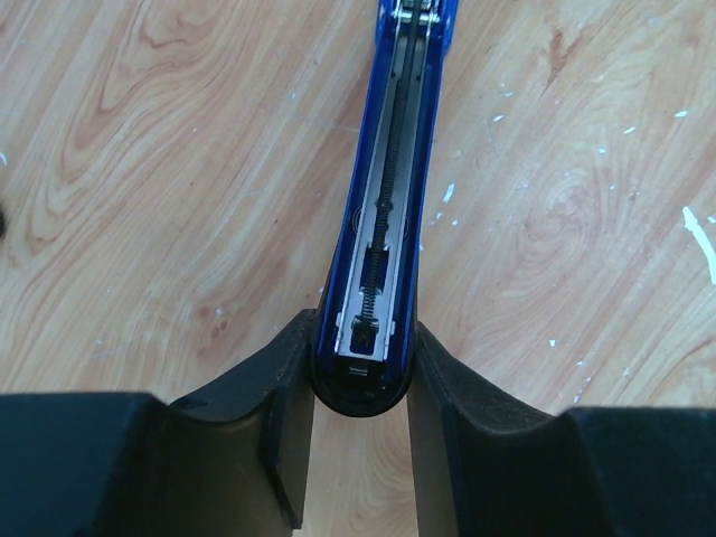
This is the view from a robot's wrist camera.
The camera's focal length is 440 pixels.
The distance from the camera to pixel (19, 272) is 21.6 centimetres.
Pixel (192, 347) is at a depth of 20.7 centimetres.
Pixel (663, 91) appears at a camera distance of 18.1 centimetres.
The range from the camera to pixel (179, 331) is 20.8 centimetres.
